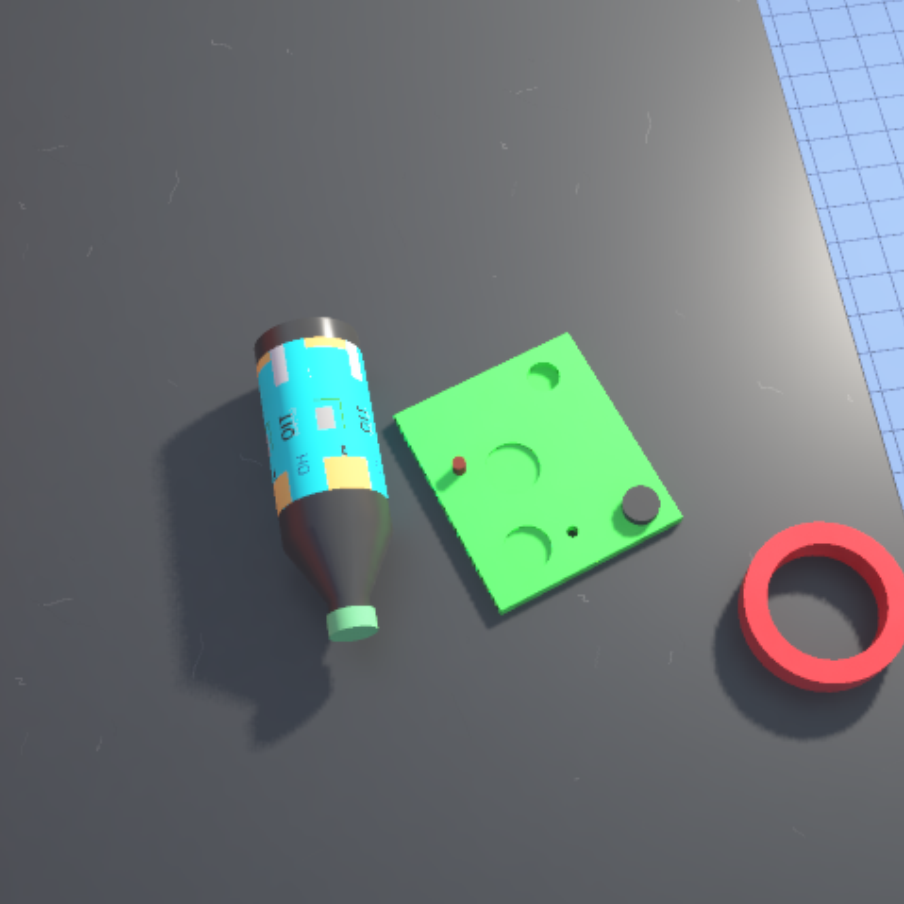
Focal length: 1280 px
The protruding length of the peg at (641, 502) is 0.008 m.
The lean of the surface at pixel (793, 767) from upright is 90 deg.
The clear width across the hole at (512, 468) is 0.037 m.
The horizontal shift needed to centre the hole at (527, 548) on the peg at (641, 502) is 0.080 m.
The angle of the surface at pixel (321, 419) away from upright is 82 deg.
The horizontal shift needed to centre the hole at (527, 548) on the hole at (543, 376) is 0.125 m.
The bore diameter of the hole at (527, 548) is 0.032 m.
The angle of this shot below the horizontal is 66 deg.
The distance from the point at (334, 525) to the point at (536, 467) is 0.152 m.
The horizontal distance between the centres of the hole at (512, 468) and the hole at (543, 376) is 0.071 m.
